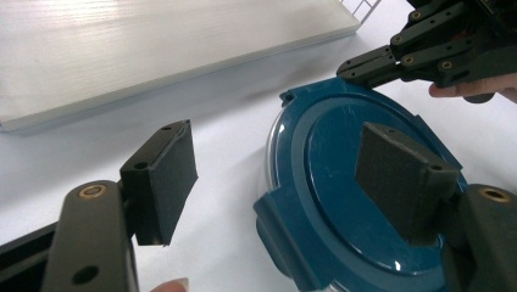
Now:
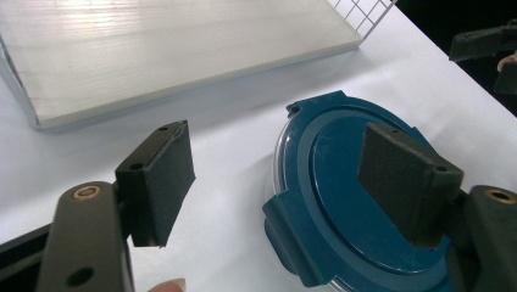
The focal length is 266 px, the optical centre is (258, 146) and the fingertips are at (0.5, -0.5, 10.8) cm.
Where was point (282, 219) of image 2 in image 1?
[274, 219]
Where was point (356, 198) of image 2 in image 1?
[356, 193]
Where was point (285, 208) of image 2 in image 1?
[278, 207]
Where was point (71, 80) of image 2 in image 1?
[38, 76]
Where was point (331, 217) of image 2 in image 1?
[328, 214]
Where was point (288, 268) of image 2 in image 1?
[281, 269]
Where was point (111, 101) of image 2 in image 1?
[85, 98]
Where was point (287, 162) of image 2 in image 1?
[279, 156]
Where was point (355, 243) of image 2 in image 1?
[353, 242]
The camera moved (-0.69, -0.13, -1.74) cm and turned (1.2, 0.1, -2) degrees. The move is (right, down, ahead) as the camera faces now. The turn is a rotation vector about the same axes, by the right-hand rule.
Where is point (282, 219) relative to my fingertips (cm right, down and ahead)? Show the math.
Same point in image 1: (274, 219)
Lens distortion: small
With the camera's turn undone = (274, 219) rotated by (-1.2, -0.1, 2) degrees = (271, 226)
Disparity in x = 271 − 282 = -11 px
Pixels from centre = 271 − 258 = 13 px
Depth = (focal length × move right − pixels from centre × move ahead) / disparity = (266 × (-0.69) − 13 × (-1.74)) / (-11) = (-183.54 − (-22.62)) / (-11) = -160.92 / (-11) = 14.6 cm
Right of the camera = (x − centre x) × depth / focal length = (282 − 258) × 14.6 / 266 = 1.3 cm
Down from the camera = (y − centre y) × depth / focal length = (219 − 146) × 14.6 / 266 = 4.0 cm
Offset = (right, down, depth) − fingertips = (1.3, 4.0, 14.6) − (0.5, -0.5, 10.8) = (0.8, 4.5, 3.8) cm
If I closed now, would that point be between the fingertips? no
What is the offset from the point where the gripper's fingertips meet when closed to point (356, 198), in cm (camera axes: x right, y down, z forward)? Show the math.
Same point in image 1: (356, 193)
Lens distortion: small
With the camera's turn undone = (356, 193) rotated by (-1.2, -0.1, 2) degrees = (354, 202)
Disparity in y = 202 − 198 = 4 px, too small to triangulate
Depth by eye ≈ 16.0 cm
Right of the camera = (x − centre x) × depth / focal length = (356 − 258) × 16.0 / 266 = 5.9 cm
Down from the camera = (y − centre y) × depth / focal length = (198 − 146) × 16.0 / 266 = 3.1 cm
Offset = (right, down, depth) − fingertips = (5.9, 3.1, 16.0) − (0.5, -0.5, 10.8) = (5.4, 3.6, 5.2) cm
If I closed now, would that point be between the fingertips? no
